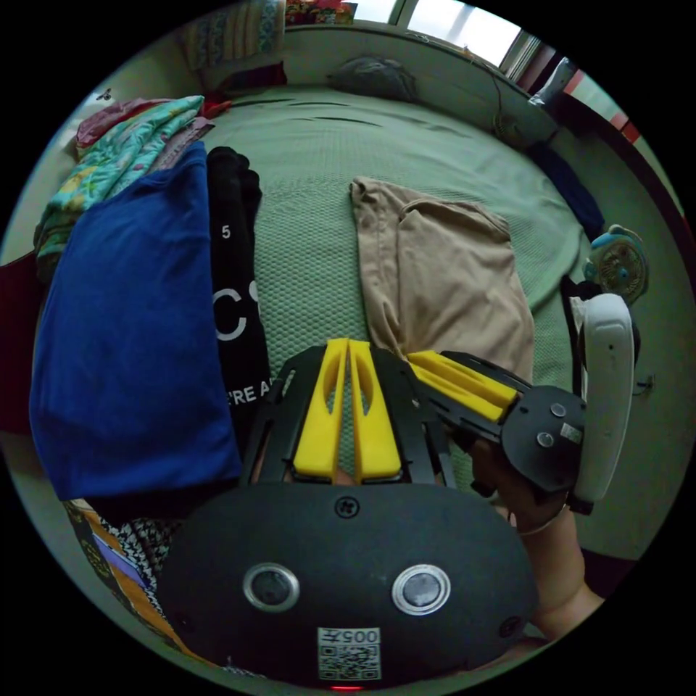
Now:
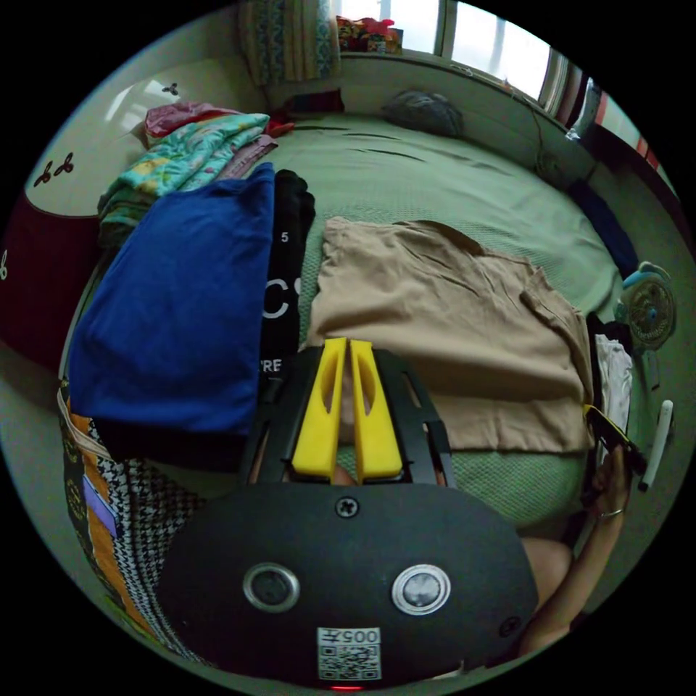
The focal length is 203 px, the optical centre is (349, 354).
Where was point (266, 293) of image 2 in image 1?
[215, 310]
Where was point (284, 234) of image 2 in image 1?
[225, 228]
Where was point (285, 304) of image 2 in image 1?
[242, 318]
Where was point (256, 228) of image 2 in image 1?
[188, 226]
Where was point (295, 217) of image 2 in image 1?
[237, 203]
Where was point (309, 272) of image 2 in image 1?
[263, 265]
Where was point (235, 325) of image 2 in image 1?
[187, 358]
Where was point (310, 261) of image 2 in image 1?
[262, 251]
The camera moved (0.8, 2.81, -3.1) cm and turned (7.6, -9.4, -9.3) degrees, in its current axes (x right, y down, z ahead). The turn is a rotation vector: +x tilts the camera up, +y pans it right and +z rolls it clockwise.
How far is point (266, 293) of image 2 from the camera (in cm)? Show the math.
Same point in image 1: (215, 310)
Lens distortion: too large to triangulate
Depth ≈ 17.6 cm
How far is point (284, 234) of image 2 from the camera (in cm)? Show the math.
Same point in image 1: (225, 228)
Lens distortion: too large to triangulate
Depth ≈ 17.4 cm
